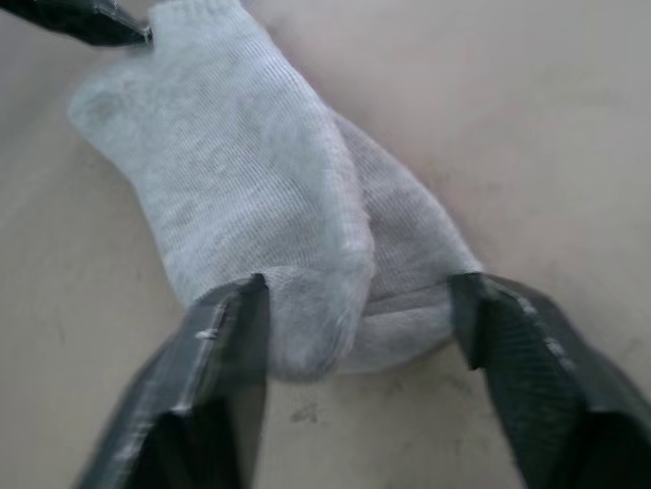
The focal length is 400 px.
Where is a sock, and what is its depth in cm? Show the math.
Position in the image: (254, 180)
Edge pixels: (177, 295), (349, 123)
Span in pixels = sqrt((349 - 177)**2 + (295 - 123)**2) = 243 px
Actual span ~ 7.7 cm
Depth = focal length * actual span / span in pixels = 400 * 7.7 / 243 = 12.7 cm
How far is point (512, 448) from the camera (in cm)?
7.4
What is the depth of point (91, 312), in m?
0.16
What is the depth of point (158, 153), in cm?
15.5
